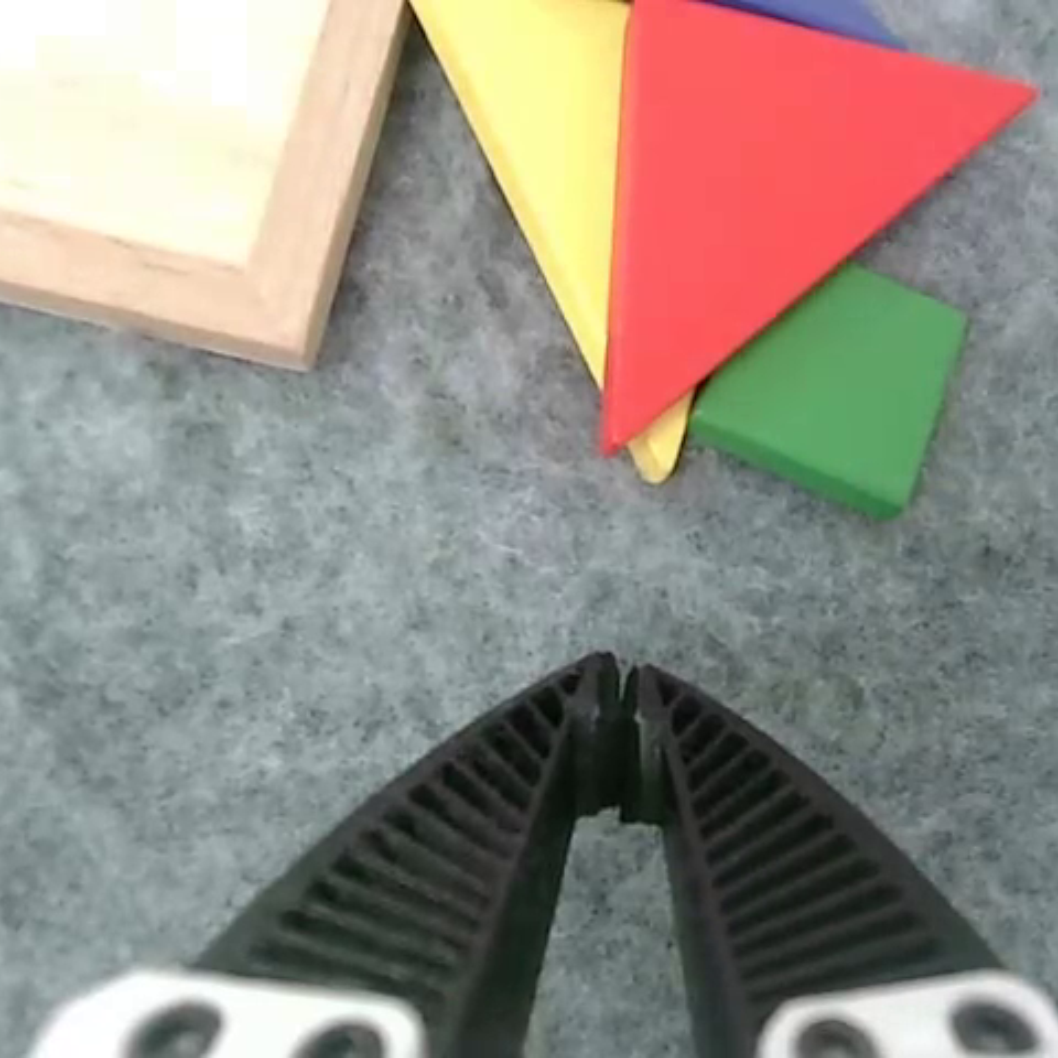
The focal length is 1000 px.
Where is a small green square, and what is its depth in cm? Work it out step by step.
Pixel: (829, 402)
Opposite edges: (789, 480), (879, 276)
Span in the image = √((879 − 789)² + (480 − 276)²) = 223 px
True span ≈ 3.6 cm
Distance = focal length × true span / span in the image = 1000 × 3.6 / 223 = 16.1 cm
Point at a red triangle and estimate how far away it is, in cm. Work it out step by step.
Pixel: (781, 142)
Opposite edges: (629, 44), (824, 274)
Span in the image = √((824 − 629)² + (274 − 44)²) = 302 px
True span ≈ 4.4 cm
Distance = focal length × true span / span in the image = 1000 × 4.4 / 302 = 14.6 cm
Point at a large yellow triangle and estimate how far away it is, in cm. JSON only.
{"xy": [530, 65], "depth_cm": 14.9}
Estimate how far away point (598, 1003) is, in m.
0.140
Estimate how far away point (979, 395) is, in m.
0.169
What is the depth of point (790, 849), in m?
0.099
